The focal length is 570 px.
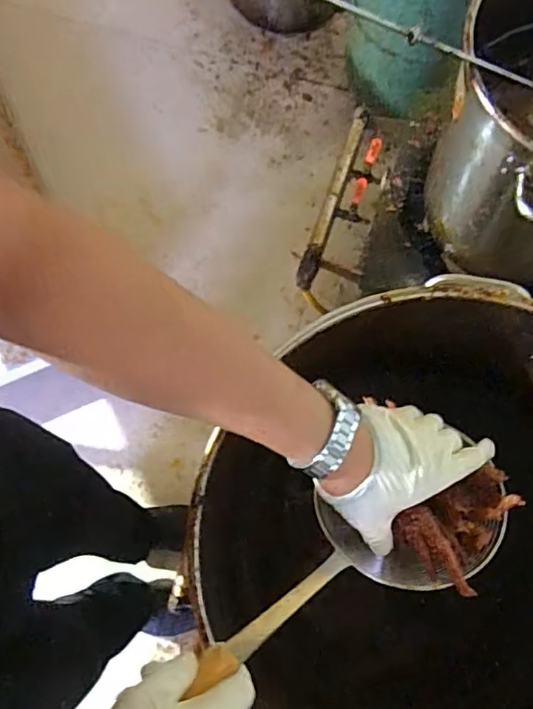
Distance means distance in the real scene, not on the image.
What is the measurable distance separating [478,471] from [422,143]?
831mm

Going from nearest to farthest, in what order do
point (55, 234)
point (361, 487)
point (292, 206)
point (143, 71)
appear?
point (55, 234)
point (361, 487)
point (292, 206)
point (143, 71)

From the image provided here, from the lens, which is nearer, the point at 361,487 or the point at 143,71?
the point at 361,487

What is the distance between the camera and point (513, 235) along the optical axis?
3.054ft

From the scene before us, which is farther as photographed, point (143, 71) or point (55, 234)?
point (143, 71)

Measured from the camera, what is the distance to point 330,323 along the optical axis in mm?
532

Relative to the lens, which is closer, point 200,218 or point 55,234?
point 55,234

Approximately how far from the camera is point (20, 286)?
306mm

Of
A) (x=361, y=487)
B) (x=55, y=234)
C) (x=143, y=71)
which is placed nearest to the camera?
(x=55, y=234)

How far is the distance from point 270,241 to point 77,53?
800mm

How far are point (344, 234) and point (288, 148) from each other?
0.298 metres

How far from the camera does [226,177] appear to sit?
1620mm

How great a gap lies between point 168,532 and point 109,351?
40.01 inches

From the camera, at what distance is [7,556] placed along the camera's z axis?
52.1 centimetres

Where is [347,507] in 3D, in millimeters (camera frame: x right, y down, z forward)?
(65, 125, 436)

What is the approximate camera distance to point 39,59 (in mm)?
1768

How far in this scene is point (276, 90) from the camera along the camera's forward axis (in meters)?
1.662

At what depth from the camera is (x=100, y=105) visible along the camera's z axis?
1766mm

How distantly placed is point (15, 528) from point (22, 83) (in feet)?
5.162

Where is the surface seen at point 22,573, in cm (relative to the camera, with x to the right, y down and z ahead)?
(-23.0, 21.3, 53.2)

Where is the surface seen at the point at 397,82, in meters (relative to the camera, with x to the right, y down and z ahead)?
(0.298, -0.584, 1.363)

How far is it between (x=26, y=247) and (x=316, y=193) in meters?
1.297

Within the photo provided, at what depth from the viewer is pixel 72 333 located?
326 millimetres
